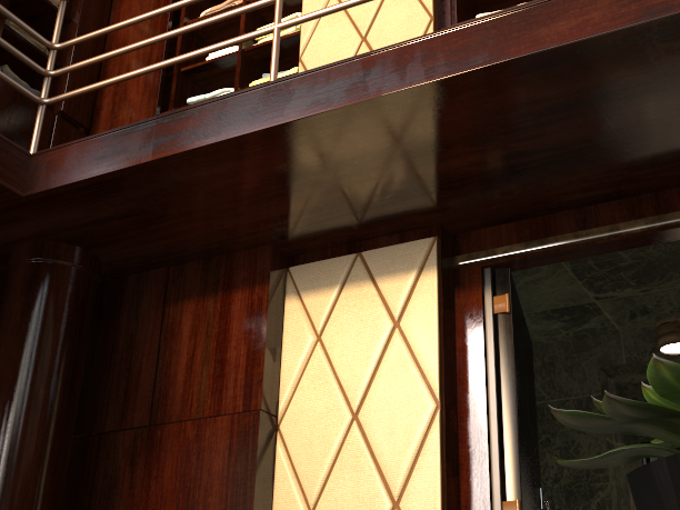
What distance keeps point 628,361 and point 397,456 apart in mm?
1810

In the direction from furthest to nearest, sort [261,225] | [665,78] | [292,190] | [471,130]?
[261,225]
[292,190]
[471,130]
[665,78]

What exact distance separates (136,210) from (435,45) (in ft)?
4.07

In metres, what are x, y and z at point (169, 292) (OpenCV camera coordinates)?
(-0.63, 0.14, 3.71)

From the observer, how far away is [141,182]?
10.4 feet

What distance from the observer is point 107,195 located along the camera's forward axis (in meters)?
3.26

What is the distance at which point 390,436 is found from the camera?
3.12 m

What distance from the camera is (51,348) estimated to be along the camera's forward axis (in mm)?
3454

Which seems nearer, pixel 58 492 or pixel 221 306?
pixel 58 492

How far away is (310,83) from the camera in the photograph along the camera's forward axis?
285 centimetres

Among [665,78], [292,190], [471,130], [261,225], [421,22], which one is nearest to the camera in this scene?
[665,78]

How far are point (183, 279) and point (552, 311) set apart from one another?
1654 millimetres

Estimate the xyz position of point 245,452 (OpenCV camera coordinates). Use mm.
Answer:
(-307, 642, 3255)

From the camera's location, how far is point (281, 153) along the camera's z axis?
2989 millimetres

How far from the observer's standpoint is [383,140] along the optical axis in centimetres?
290

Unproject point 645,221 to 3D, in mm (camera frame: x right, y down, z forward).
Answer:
(971, -106, 3083)

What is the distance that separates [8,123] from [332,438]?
199 cm

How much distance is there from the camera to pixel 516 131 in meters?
2.83

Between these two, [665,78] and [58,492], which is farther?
[58,492]

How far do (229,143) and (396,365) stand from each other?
90 centimetres

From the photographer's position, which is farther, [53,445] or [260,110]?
[53,445]

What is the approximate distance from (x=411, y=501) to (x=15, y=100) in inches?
95.4

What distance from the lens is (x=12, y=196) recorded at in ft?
10.8
